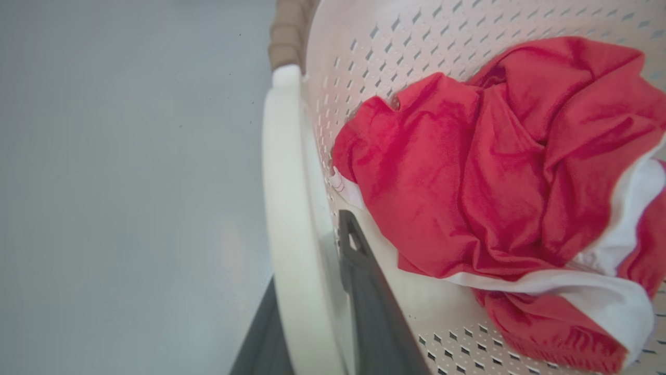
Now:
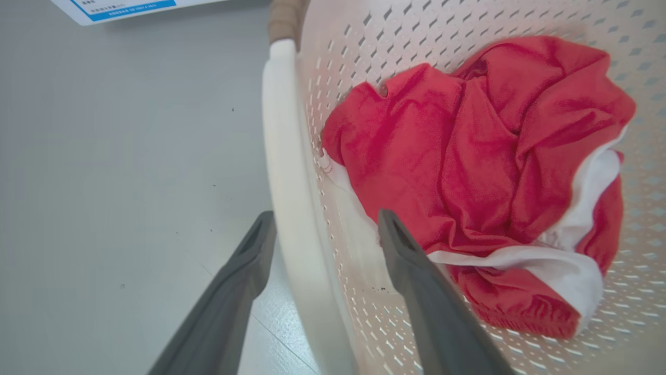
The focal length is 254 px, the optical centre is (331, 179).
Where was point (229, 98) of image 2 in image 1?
[232, 25]
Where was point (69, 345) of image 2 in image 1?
[137, 166]
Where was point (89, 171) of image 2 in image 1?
[151, 67]
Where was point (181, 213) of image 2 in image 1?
[205, 89]
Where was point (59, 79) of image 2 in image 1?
[131, 16]
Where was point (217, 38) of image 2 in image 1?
out of view
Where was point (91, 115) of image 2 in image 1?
[152, 36]
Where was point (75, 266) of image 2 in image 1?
[142, 120]
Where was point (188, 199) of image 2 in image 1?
[210, 81]
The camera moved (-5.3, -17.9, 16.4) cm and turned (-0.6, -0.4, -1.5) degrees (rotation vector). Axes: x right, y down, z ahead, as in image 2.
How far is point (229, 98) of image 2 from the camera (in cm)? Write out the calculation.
In image 1: (232, 25)
Lens distortion: small
Corrected for the turn = (232, 25) rotated by (0.6, 0.4, 1.5) degrees = (238, 19)
Disparity in y = 19 - 98 = -79 px
Pixels from centre = 19 - 179 = -160 px
Depth = (focal length * move down - pixels from centre * move ahead) / disparity = (254 * (-17.9) - (-160) * 16.4) / (-79) = (-4546.6 - (-2624)) / (-79) = -1922.6 / (-79) = 24.3 cm
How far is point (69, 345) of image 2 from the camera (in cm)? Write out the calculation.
In image 1: (137, 166)
Lens distortion: too large to triangulate
Estimated depth ~ 21.0 cm
